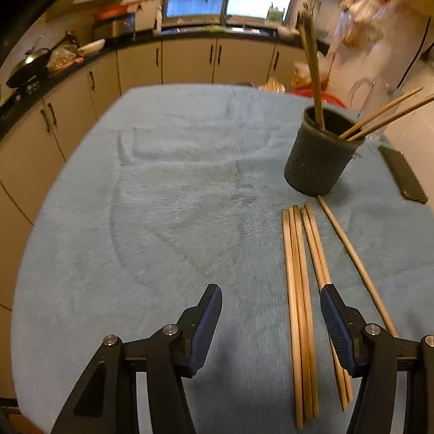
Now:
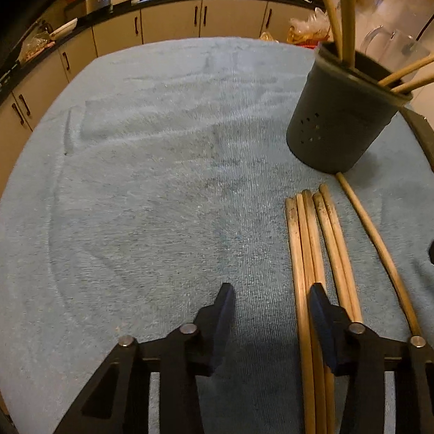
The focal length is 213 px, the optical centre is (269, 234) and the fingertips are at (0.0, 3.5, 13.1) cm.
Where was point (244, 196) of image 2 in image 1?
[255, 207]
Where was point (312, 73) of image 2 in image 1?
[300, 131]
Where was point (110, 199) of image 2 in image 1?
[165, 200]
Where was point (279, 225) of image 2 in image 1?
[277, 225]
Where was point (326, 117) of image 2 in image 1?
[308, 159]
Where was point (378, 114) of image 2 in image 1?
[340, 156]
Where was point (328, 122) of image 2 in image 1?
[309, 161]
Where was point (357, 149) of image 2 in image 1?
[329, 179]
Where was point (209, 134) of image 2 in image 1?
[233, 166]
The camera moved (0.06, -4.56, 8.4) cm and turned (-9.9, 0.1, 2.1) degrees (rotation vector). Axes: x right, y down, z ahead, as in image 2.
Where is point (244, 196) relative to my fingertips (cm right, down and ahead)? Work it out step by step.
Match in image 1: (255, 207)
Lens distortion: small
With the camera's turn undone = (255, 207) rotated by (9.9, -0.1, -2.1) degrees = (252, 169)
Disparity in y = 169 - 196 = -27 px
Pixels from centre = 169 - 234 = -65 px
Depth = (focal length * move down - pixels from centre * move ahead) / disparity = (213 * (-4.56) - (-65) * 8.4) / (-27) = (-971.28 - (-546)) / (-27) = -425.28 / (-27) = 15.8 cm
Right of the camera = (x - centre x) * depth / focal length = (244 - 269) * 15.8 / 213 = -1.9 cm
Down from the camera = (y - centre y) * depth / focal length = (196 - 234) * 15.8 / 213 = -2.8 cm
Offset = (right, down, depth) - fingertips = (-1.9, -2.8, 15.8) - (0.0, 3.5, 13.1) = (-1.9, -6.3, 2.7) cm
Between the fingers? no
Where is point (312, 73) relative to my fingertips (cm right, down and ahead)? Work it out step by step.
Match in image 1: (300, 131)
Lens distortion: too large to triangulate
Estimated depth: about 11.5 cm
Right of the camera: about 3.0 cm
Down from the camera: about -11.2 cm
Offset = (right, down, depth) - fingertips = (3.0, -11.2, 11.5) - (0.0, 3.5, 13.1) = (3.0, -14.7, -1.6) cm
Between the fingers? no
